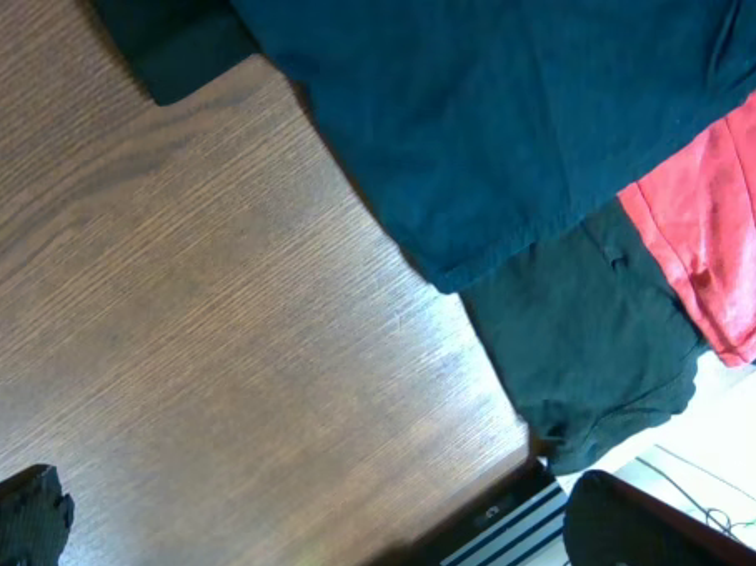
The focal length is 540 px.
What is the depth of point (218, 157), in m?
0.260
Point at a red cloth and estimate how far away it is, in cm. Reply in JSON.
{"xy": [740, 208], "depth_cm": 31.5}
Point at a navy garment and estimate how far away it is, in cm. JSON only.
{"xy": [503, 107], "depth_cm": 25.9}
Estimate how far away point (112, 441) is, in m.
0.305
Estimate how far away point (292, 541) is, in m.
0.366
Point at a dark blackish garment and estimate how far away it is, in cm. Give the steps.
Location: (595, 347)
Opposite edges: (504, 390), (671, 289)
Size in pixels = sqrt((671 - 504)^2 + (390 - 289)^2) = 195 px
Physical size: about 12.0 cm
Depth = focal length * physical size / size in pixels = 540 * 12.0 / 195 = 33.2 cm
